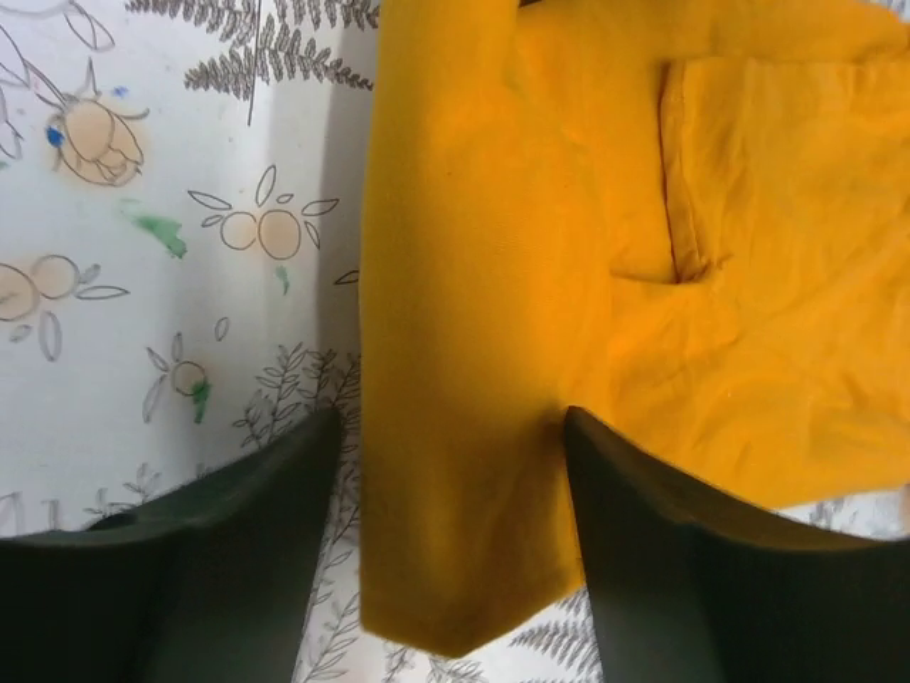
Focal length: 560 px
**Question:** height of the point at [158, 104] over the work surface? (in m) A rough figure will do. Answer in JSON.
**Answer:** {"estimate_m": 0.00}

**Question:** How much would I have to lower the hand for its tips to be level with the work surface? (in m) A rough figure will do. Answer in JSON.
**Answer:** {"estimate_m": 0.02}

